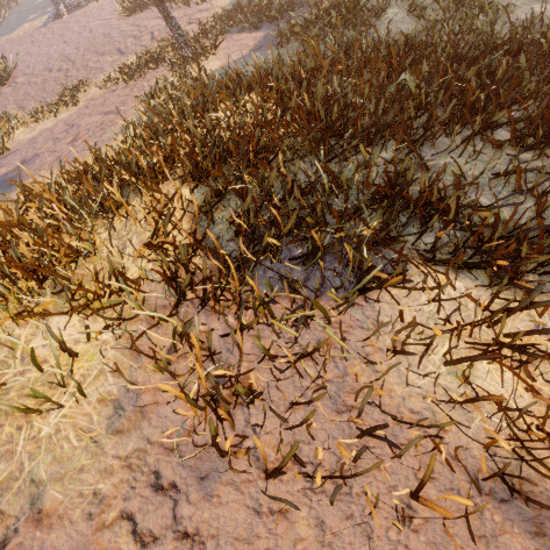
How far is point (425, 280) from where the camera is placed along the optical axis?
2.62 meters

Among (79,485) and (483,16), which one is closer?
(79,485)

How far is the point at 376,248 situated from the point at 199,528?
6.97 feet

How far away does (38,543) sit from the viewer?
6.38ft

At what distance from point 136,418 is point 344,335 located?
1446 mm

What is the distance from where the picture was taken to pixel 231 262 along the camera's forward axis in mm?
2793

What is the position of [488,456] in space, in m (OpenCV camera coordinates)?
(1.16, 0.99, 2.16)

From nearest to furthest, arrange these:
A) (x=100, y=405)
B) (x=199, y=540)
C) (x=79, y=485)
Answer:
(x=199, y=540) < (x=79, y=485) < (x=100, y=405)

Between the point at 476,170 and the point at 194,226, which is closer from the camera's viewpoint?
the point at 194,226

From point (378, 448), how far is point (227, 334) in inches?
43.8

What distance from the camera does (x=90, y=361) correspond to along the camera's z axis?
8.46ft

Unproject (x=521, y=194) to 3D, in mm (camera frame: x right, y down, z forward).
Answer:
(2021, -669, 3185)

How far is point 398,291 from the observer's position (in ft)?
9.07

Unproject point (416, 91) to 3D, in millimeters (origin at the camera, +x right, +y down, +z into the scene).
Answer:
(1570, -2056, 4182)

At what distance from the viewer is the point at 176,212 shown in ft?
11.6

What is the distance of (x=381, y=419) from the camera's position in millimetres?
2280

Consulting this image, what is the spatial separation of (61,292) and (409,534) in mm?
2856

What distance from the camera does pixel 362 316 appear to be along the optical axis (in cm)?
258

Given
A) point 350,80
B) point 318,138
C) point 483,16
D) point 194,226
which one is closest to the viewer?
point 194,226

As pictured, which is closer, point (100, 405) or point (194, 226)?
point (100, 405)

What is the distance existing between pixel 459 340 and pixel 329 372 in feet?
2.92

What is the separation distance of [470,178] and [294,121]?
71.8 inches

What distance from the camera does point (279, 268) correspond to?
2.93 m
